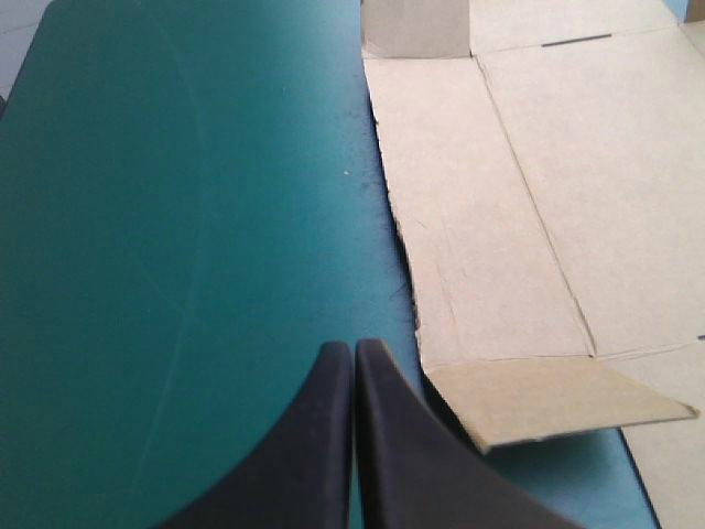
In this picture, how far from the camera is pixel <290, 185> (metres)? About 0.418 metres.
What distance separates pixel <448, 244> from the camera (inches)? About 14.5 inches.
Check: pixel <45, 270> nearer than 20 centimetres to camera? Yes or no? No.
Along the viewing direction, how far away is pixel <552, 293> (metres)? About 0.338 metres.
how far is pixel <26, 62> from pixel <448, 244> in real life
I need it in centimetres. About 47.9 centimetres.
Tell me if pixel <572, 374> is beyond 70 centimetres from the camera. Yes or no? No.
